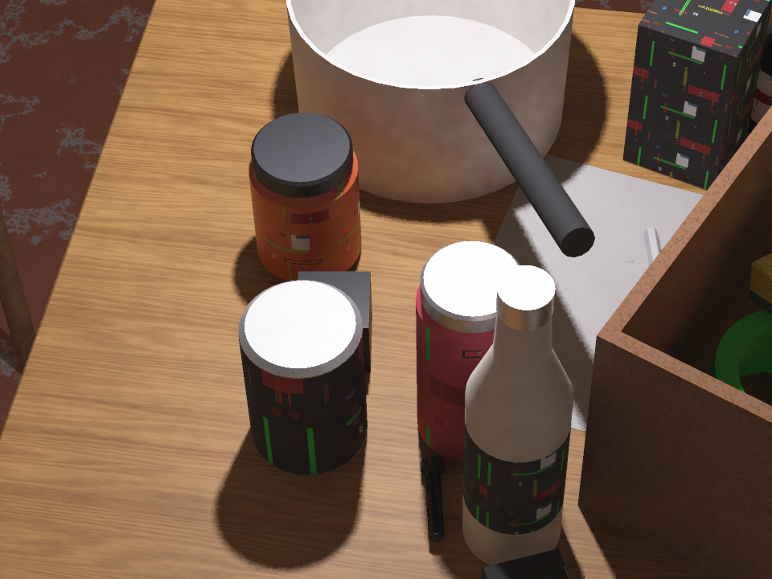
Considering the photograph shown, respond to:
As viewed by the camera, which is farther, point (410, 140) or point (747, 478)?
point (410, 140)

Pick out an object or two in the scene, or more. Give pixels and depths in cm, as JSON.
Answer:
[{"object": "jar", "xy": [305, 195], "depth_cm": 118.3}, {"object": "can", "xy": [304, 376], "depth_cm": 107.2}]

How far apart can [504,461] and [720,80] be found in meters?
0.34

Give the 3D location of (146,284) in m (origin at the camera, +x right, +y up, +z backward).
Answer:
(-0.163, 0.004, -1.257)

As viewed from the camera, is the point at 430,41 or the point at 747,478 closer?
the point at 747,478

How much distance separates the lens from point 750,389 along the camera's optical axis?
1186mm

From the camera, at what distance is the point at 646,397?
101.8 cm

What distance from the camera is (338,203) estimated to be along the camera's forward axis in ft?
3.93

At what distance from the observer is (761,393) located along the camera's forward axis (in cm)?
118.4

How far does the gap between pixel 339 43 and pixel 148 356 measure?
0.32 m

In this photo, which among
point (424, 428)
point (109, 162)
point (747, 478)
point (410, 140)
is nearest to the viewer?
point (747, 478)

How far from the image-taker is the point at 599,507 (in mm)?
1124

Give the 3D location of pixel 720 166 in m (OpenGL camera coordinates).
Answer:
(0.232, 0.086, -1.282)

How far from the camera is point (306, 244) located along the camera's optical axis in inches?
47.82

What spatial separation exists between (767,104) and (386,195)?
0.28 metres

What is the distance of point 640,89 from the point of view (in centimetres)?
126.2

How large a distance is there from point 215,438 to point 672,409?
12.35 inches

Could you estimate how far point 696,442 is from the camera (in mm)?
1019
